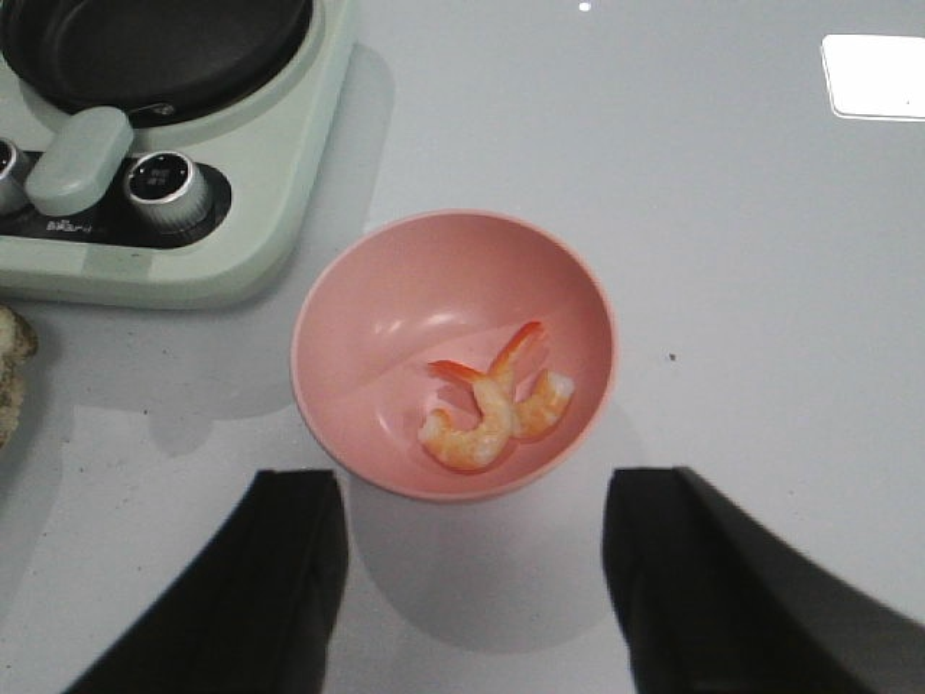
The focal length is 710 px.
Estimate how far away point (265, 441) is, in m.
0.340
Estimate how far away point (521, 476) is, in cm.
27.3
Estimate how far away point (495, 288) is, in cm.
34.3
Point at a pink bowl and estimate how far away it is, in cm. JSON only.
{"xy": [438, 285], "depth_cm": 34.4}
